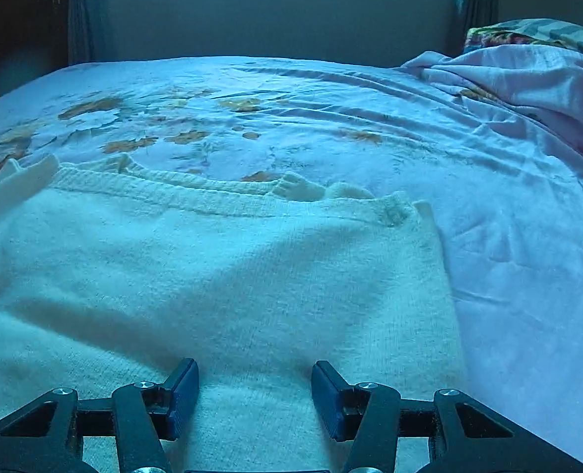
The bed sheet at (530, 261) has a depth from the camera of 249 millimetres.
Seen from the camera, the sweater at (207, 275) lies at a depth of 208 millimetres.
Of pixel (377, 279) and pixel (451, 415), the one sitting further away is pixel (377, 279).
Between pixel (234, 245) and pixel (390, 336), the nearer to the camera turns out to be pixel (390, 336).
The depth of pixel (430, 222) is 255 millimetres.
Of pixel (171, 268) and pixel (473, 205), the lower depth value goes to pixel (171, 268).
